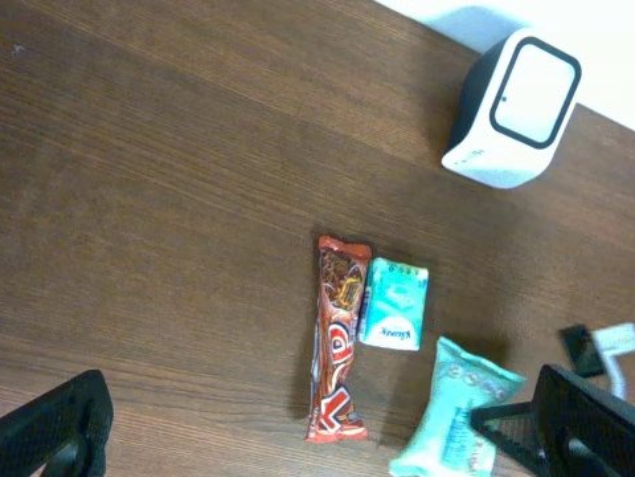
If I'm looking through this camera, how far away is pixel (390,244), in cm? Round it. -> 42 cm.
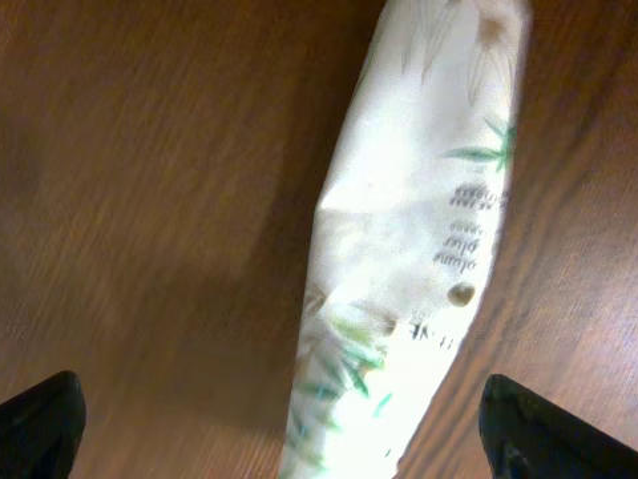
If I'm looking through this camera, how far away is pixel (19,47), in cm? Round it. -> 20 cm.
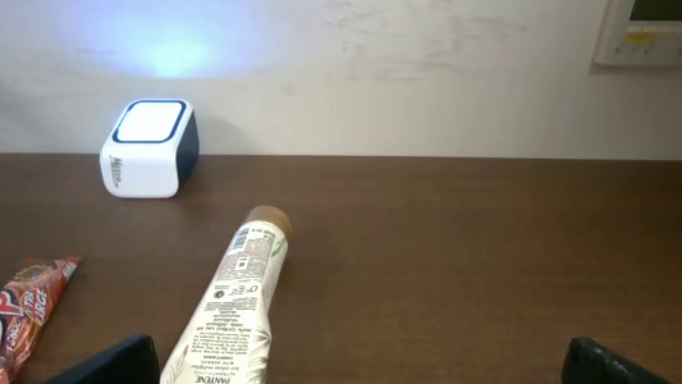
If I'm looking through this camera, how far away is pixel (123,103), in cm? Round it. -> 61 cm.
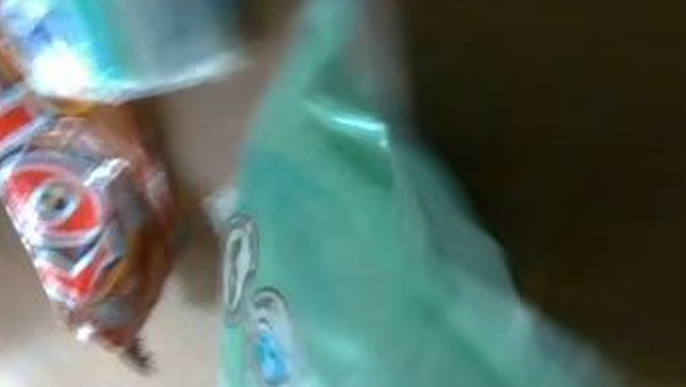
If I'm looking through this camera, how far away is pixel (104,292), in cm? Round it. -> 18 cm.
